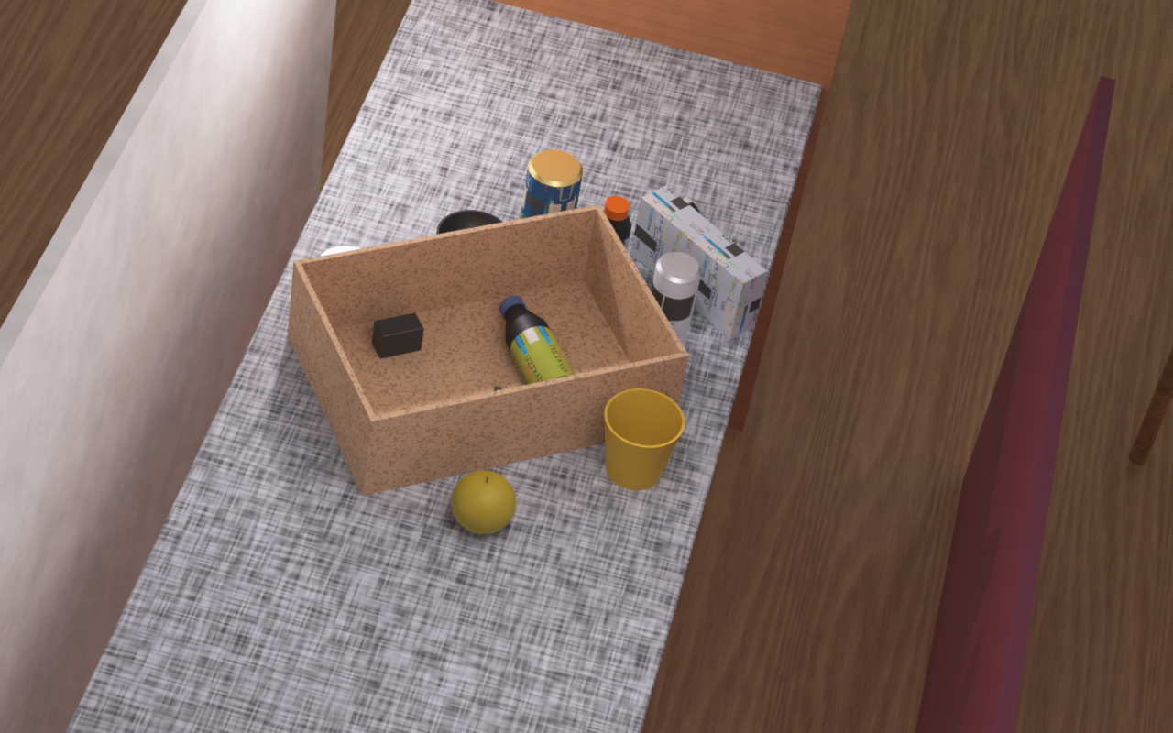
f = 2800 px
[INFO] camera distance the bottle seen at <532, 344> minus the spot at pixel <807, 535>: -2.7 ft
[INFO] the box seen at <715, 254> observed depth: 10.9 ft
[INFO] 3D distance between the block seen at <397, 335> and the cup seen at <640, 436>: 1.0 ft
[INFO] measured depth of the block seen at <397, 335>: 10.6 ft
